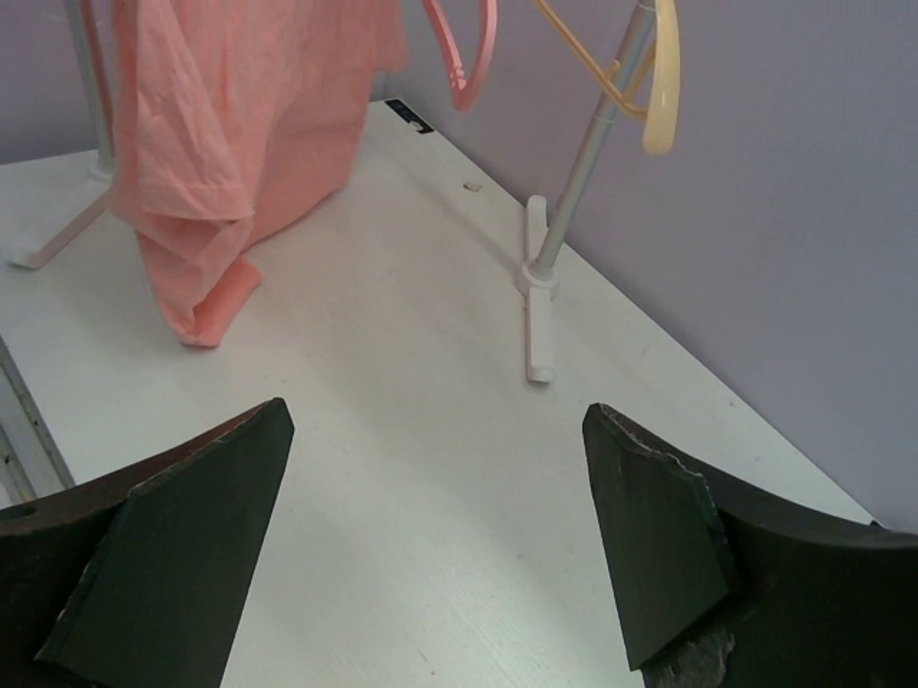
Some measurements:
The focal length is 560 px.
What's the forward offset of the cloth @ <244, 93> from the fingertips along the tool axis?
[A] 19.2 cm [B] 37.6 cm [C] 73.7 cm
B
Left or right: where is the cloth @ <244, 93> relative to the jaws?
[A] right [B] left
B
